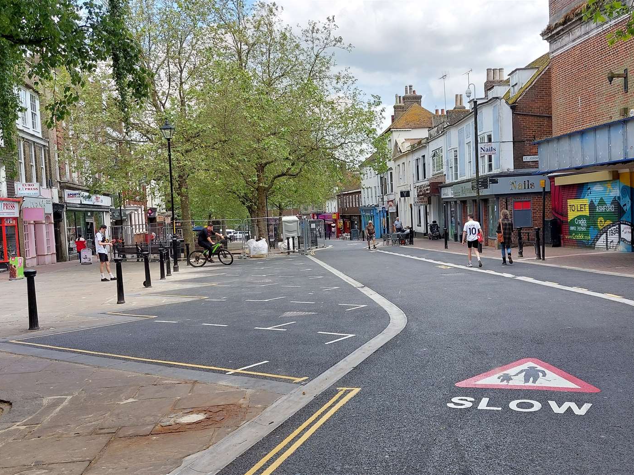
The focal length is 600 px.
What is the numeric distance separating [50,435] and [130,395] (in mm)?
996

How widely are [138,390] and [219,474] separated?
2.29m

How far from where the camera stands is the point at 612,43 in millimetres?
8114

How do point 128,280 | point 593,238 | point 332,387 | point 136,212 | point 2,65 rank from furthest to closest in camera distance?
point 136,212 → point 593,238 → point 128,280 → point 2,65 → point 332,387

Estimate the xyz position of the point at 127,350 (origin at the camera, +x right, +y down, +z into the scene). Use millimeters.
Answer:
(-2422, 1453, 7835)

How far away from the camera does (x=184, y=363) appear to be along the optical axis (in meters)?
6.85

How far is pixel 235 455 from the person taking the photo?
13.2 feet

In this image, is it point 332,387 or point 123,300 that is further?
point 123,300

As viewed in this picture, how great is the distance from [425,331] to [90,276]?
17.5 m

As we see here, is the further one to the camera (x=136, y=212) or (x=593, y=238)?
(x=136, y=212)

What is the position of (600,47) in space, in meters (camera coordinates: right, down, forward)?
(10.30, -6.92, 21.08)

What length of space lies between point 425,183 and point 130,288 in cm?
3439

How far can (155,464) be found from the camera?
3.94 metres

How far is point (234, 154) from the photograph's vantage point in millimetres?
28232

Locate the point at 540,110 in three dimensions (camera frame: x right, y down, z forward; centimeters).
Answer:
(1129, -639, 2939)

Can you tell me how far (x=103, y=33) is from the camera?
23.0ft

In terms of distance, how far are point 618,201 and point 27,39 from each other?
1982 cm

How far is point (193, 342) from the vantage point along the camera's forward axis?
808cm

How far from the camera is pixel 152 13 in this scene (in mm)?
27780

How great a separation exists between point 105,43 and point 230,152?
21371mm

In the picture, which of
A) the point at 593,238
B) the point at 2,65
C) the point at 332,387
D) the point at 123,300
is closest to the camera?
the point at 332,387

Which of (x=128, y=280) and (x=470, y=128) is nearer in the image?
(x=128, y=280)

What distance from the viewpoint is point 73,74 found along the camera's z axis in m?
7.39
